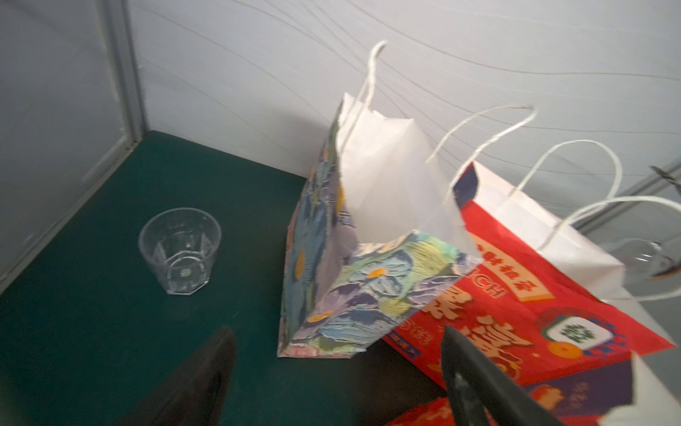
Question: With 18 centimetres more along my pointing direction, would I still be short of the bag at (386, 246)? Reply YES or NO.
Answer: NO

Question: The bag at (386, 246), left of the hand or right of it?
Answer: right

